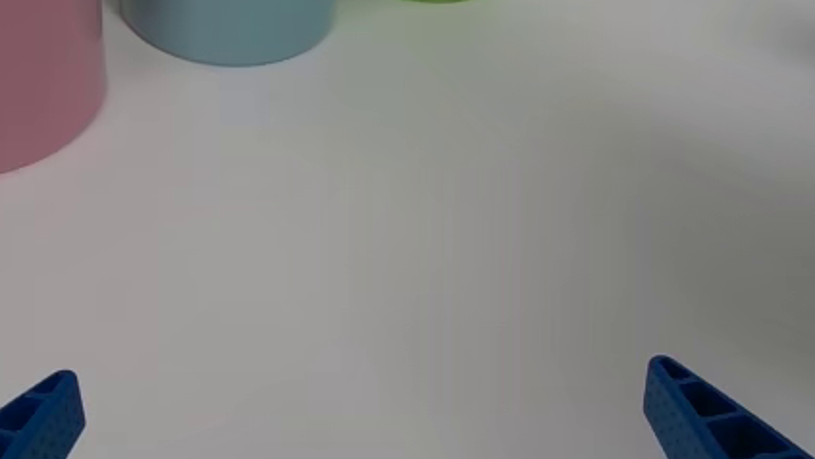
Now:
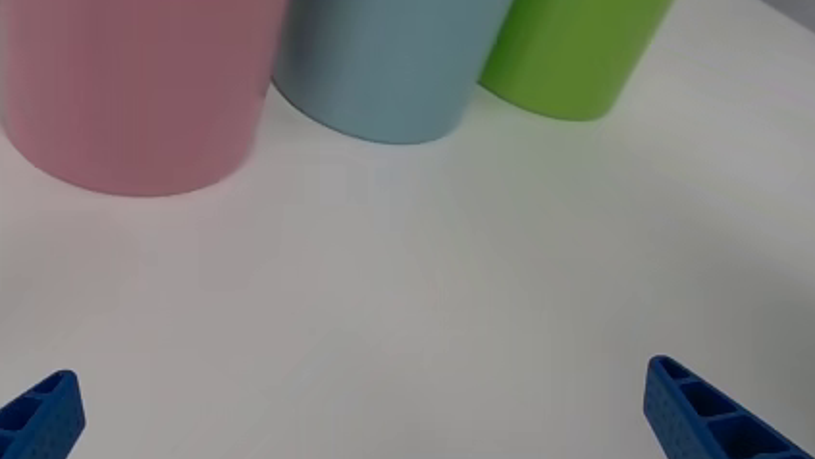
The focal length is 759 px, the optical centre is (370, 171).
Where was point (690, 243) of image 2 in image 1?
[581, 114]
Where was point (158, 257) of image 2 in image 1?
[7, 237]
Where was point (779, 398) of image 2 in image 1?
[671, 261]
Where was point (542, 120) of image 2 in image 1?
[423, 6]
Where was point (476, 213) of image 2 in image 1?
[353, 123]
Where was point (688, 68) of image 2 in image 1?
out of view
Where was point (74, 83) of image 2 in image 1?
out of view
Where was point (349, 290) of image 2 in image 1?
[217, 233]
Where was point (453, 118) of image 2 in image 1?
[322, 23]
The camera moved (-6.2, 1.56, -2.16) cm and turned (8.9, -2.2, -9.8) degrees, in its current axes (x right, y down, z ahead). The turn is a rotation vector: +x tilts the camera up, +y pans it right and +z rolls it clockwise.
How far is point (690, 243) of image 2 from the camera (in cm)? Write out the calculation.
Match in image 1: (581, 114)
Lens distortion: small
With the camera's turn undone = (581, 114) rotated by (-8.9, 2.2, 9.8) degrees = (610, 272)
Parallax in x = 610 − 690 = -80 px
Pixels from centre = 610 − 370 = 240 px
Depth = (focal length × move right − pixels from centre × move ahead) ÷ parallax = (759 × (-6.2) − 240 × (-2.16)) ÷ (-80) = (-4705.8 − (-518.4)) ÷ (-80) = -4187.4 ÷ (-80) = 52.3 cm
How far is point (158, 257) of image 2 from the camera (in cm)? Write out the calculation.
Match in image 1: (7, 237)
Lens distortion: small
With the camera's turn undone = (7, 237) rotated by (-8.9, 2.2, 9.8) degrees = (20, 294)
Parallax in x = 20 − 158 = -138 px
Pixels from centre = 20 − 370 = -350 px
Depth = (focal length × move right − pixels from centre × move ahead) ÷ parallax = (759 × (-6.2) − (-350) × (-2.16)) ÷ (-138) = (-4705.8 − 756) ÷ (-138) = -5461.8 ÷ (-138) = 39.6 cm
